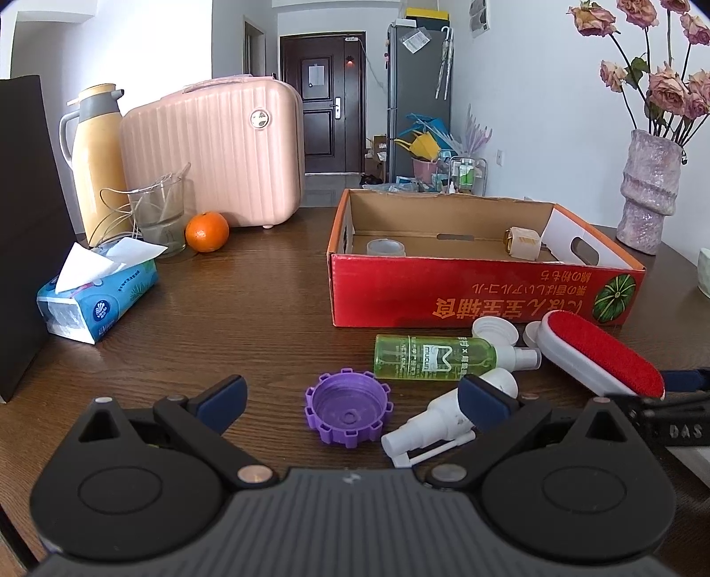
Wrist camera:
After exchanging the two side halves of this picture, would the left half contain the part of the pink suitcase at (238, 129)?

no

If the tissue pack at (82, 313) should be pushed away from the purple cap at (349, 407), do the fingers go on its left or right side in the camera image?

right

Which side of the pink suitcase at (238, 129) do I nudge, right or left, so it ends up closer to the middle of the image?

left

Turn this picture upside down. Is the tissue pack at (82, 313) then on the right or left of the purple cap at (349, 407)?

right

